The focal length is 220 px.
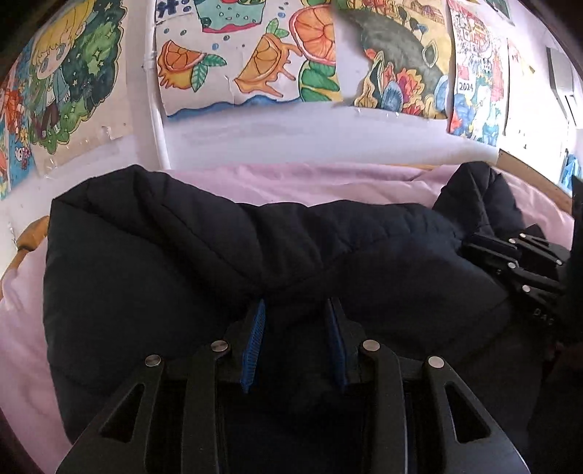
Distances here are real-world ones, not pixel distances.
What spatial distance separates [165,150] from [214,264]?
25.8cm

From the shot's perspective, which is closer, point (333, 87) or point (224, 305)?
point (224, 305)

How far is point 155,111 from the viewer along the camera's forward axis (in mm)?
224

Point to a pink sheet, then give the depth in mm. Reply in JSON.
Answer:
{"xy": [328, 182], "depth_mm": 230}

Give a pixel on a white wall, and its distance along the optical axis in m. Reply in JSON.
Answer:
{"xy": [291, 134], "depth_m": 0.303}

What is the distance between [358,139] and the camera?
1.088ft

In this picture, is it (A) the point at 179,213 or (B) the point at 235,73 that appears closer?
(A) the point at 179,213

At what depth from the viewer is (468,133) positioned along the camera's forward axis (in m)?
0.356

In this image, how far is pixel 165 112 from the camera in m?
0.230

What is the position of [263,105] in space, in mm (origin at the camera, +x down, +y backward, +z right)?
(-193, -262, -41)

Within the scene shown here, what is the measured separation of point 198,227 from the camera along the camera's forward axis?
0.112m

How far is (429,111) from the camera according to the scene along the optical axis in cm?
31.8

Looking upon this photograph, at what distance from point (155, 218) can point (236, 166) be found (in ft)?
0.558

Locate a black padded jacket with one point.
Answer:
(175, 263)

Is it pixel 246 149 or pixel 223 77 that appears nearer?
pixel 223 77

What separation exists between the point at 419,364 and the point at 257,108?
0.323m

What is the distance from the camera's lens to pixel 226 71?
0.718 ft

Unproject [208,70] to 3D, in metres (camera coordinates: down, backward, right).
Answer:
(-0.232, -0.211, -0.113)

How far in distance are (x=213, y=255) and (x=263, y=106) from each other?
0.252 m

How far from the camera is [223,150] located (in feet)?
0.956
